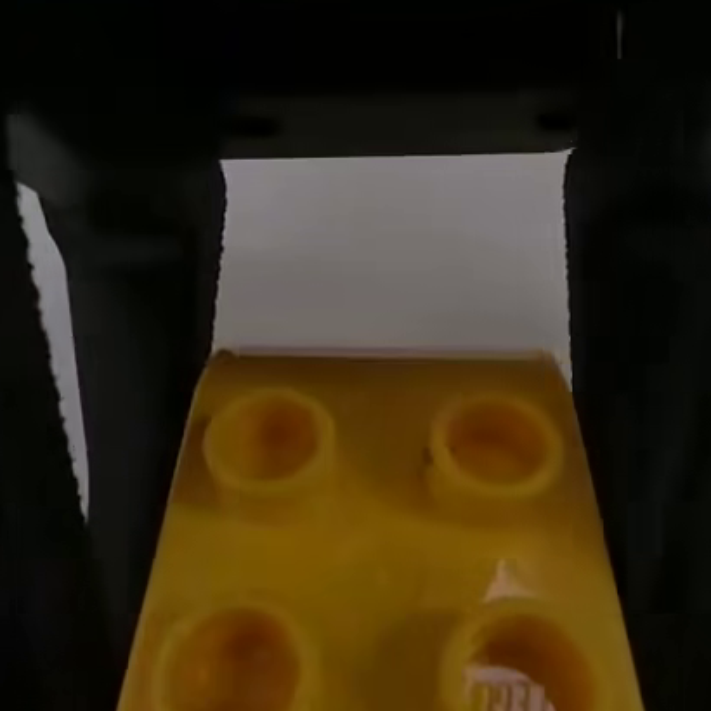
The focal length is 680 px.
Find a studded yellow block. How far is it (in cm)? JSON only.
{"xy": [382, 593], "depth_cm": 5.5}
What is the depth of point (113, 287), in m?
0.080
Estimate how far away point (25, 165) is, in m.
0.066
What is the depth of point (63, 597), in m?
0.057
